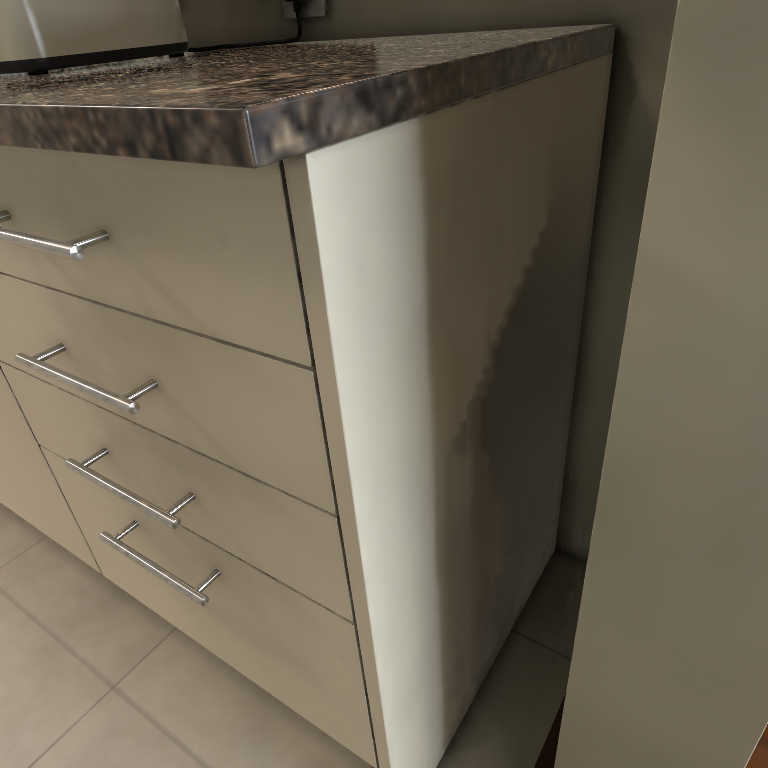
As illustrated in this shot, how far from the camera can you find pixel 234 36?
1029 millimetres

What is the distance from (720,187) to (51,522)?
1121 millimetres

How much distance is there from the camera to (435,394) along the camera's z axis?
54.7cm

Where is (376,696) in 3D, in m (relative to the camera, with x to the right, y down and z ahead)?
(-0.008, 0.332, 0.627)

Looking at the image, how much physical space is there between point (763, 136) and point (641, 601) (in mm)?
368

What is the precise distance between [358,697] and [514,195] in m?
0.562

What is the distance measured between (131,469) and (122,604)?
23.36 inches

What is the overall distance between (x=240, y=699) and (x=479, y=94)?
0.960m

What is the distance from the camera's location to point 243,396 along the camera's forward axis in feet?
1.604

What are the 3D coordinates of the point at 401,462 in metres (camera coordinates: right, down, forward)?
(0.016, 0.070, 0.524)

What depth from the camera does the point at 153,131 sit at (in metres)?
0.333

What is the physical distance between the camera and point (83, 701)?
99.4cm

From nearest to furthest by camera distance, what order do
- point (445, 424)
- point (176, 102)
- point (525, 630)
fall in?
point (176, 102)
point (445, 424)
point (525, 630)

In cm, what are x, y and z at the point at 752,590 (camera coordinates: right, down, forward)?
(27.0, 15.1, 43.2)

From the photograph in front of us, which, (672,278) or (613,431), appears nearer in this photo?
(672,278)

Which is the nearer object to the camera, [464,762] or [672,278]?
[672,278]

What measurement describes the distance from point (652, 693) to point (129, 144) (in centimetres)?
61.7

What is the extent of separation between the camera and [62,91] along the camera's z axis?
0.454 meters

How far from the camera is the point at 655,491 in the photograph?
43.8 cm

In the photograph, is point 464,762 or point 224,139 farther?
point 464,762

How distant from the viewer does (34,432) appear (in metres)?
0.854

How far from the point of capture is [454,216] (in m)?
0.492

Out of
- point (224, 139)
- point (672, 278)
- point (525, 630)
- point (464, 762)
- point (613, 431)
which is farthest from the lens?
point (525, 630)
